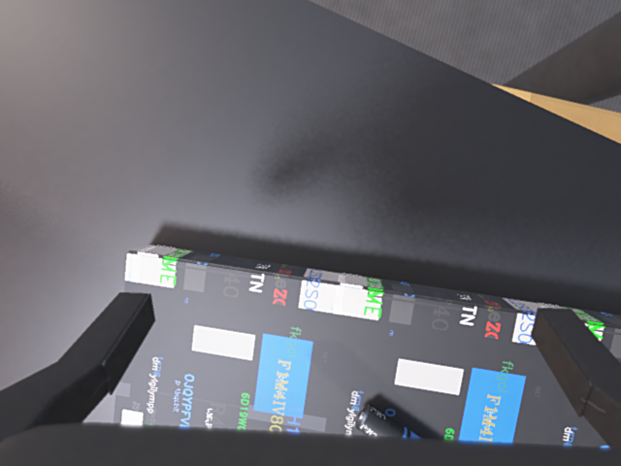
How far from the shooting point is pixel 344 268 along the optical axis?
0.194 meters

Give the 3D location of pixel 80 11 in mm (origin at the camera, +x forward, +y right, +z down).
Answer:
(192, -97, -93)

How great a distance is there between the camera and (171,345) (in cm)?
18.4

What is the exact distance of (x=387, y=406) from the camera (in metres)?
0.179

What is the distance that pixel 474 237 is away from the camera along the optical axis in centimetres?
18.8

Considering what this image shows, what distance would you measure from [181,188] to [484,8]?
1030mm

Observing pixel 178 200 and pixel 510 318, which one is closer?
pixel 510 318

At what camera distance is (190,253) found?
19.2 cm

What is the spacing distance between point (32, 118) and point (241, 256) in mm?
109

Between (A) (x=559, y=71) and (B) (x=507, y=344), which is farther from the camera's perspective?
(A) (x=559, y=71)

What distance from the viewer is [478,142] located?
184 millimetres

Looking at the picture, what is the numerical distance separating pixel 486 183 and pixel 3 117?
0.683 ft

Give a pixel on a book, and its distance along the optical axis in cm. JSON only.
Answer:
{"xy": [341, 353], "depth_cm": 17.8}

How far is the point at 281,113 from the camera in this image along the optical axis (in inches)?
7.45

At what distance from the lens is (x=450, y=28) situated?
1.013m

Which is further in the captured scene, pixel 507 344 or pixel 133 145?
pixel 133 145

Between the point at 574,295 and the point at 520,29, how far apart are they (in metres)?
1.002

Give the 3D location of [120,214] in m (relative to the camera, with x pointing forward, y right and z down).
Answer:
(0.201, -0.083, -0.008)
